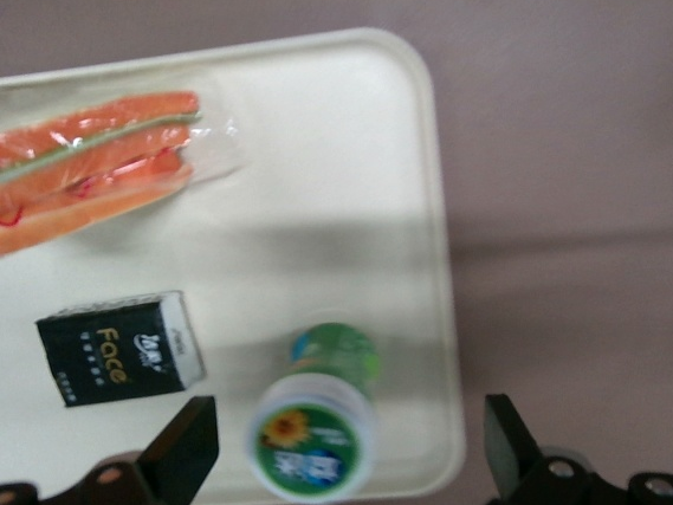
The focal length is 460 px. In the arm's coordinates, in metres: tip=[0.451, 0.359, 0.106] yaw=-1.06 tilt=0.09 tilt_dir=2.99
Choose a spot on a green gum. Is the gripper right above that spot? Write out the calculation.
Green gum: at (317, 425)
Going straight down, the gripper lands at: (378, 297)
Offset right in the picture: about -0.018 m
Offset up in the picture: about -0.023 m
Picture right, in the arm's axes = (cos(yaw), sin(yaw)) = (cos(-1.06), sin(-1.06)) = (0.489, -0.872)
Picture up, in the arm's axes = (-sin(yaw), cos(yaw)) = (0.872, 0.489)
Move = offset right * picture right + offset up * picture up = -0.018 * (0.489, -0.872) + (-0.023) * (0.872, 0.489) = (-0.029, 0.004) m
New position = tip + move = (0.451, 0.359) + (-0.029, 0.004) = (0.422, 0.363) m
Distance to move = sqrt((-0.029)^2 + 0.004^2) = 0.029 m
Lined up (within 0.02 m)? 0.029 >= 0.02, so no
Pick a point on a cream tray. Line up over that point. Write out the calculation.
Cream tray: at (355, 136)
Going straight down, the gripper lands at: (378, 297)
Offset right in the picture: about -0.011 m
Offset up in the picture: about 0.090 m
Picture right, in the arm's axes = (cos(yaw), sin(yaw)) = (cos(-1.06), sin(-1.06)) = (0.489, -0.872)
Picture up, in the arm's axes = (-sin(yaw), cos(yaw)) = (0.872, 0.489)
Move = offset right * picture right + offset up * picture up = -0.011 * (0.489, -0.872) + 0.090 * (0.872, 0.489) = (0.073, 0.054) m
New position = tip + move = (0.451, 0.359) + (0.073, 0.054) = (0.524, 0.413) m
Distance to move = sqrt(0.073^2 + 0.054^2) = 0.091 m
Lined up before moving (within 0.02 m)? 0.091 >= 0.02, so no
